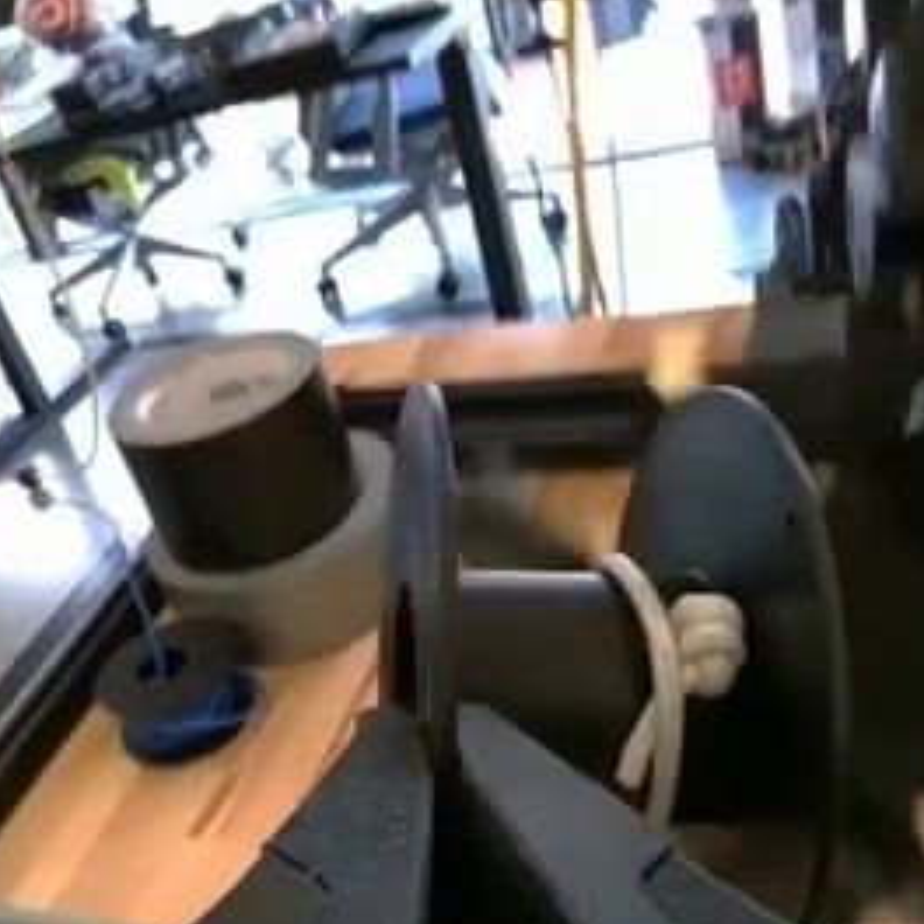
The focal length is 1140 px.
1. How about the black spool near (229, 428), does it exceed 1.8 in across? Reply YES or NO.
YES
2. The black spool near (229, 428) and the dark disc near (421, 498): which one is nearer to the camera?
Closer: the dark disc
